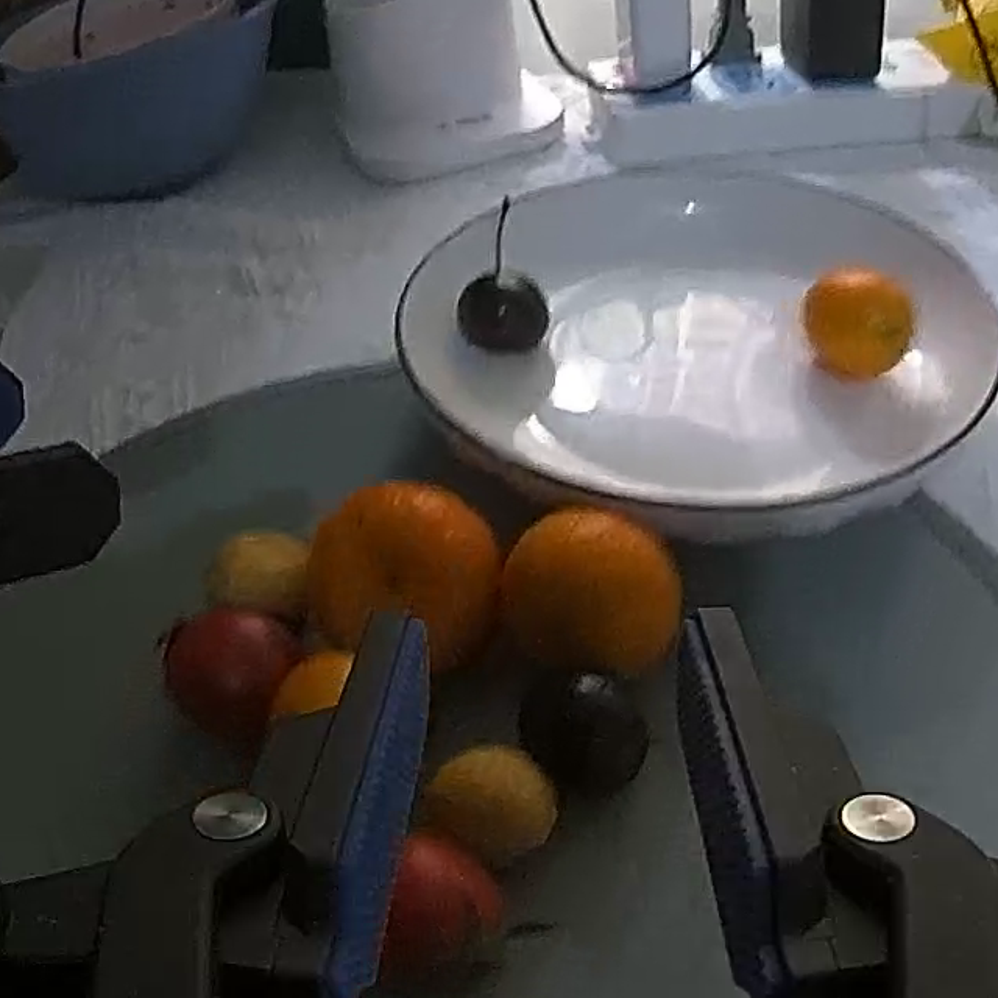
Numbering them 1 and 2 from the left in this photo, which gets number 1, the red apple-like fruit at x=230, y=668 or the dark plum?
Answer:
The red apple-like fruit.
Would moving the gripper rightward in the image take it from the red apple-like fruit at x=230, y=668 toward the dark plum?
Answer:
Yes.
If you removed whichever of the small yellow fruit at x=490, y=800 or the small orange tangerine at x=856, y=320 is further right in the image, which would remain?
Answer:
The small yellow fruit.
If you convert top-origin pixel y to y-up coordinates using y' = height - y, which has the smaller y', the red apple-like fruit at x=230, y=668 or the small orange tangerine at x=856, y=320?
Answer:
The red apple-like fruit.
